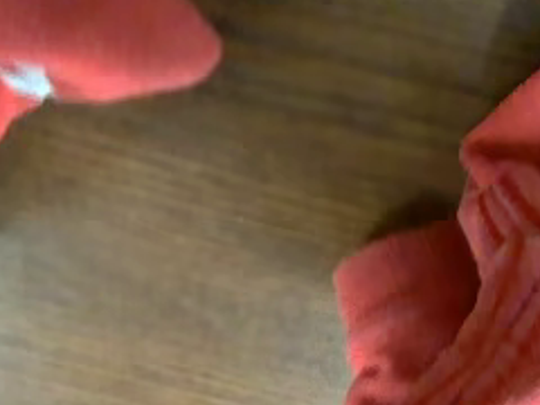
The photo places the point at x=300, y=194 at a depth of 15.4 centimetres.
The point at x=509, y=158 lies at roughly 13.9 centimetres from the camera.
In camera coordinates, the point at x=300, y=185 has a depth of 15.3 centimetres.
Along the camera's viewing axis, the point at x=392, y=239 is 15.1 centimetres out.
